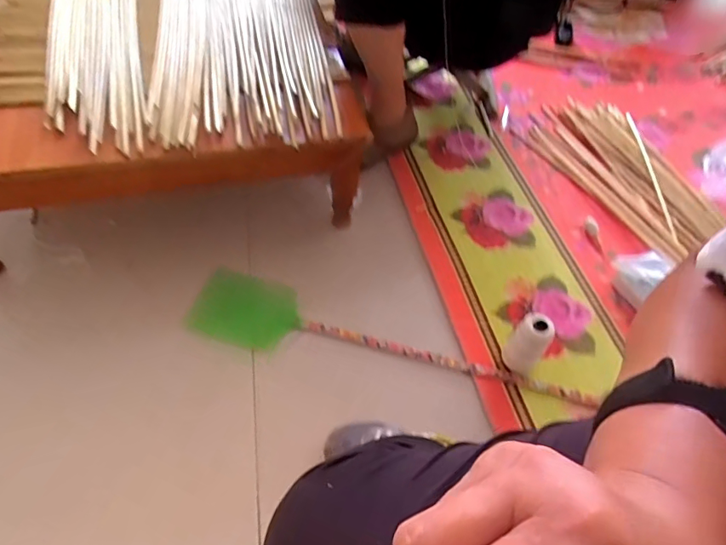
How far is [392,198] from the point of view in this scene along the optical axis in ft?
3.62

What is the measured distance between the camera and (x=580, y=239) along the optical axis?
3.353 ft

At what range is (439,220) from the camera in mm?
1012

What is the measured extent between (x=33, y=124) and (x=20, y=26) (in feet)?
0.86

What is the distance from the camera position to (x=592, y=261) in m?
0.98

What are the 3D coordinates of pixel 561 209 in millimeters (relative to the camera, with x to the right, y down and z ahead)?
(427, -137, 1059)

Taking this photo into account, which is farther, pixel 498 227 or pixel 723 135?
pixel 723 135

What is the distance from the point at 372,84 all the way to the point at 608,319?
0.63 m

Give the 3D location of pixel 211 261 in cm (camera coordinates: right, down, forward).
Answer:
(-33.1, -2.5, 107.8)

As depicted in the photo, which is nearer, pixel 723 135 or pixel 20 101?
pixel 20 101

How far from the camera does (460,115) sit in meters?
1.19

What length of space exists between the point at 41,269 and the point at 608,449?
94.3 centimetres

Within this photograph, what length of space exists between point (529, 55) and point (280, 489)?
1272 mm

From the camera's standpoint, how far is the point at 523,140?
1.19 metres

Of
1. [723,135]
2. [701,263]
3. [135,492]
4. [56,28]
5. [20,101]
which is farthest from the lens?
[723,135]

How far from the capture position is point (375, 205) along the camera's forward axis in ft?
3.65

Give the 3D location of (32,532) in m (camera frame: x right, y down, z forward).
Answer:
(-0.426, 0.336, 0.636)

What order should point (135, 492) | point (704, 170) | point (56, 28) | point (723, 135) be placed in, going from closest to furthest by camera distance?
point (135, 492)
point (56, 28)
point (704, 170)
point (723, 135)

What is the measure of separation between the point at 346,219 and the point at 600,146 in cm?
65.4

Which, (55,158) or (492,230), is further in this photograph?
(492,230)

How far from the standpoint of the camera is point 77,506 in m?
0.66

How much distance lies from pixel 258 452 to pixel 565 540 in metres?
0.63

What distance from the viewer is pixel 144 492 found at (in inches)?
26.29
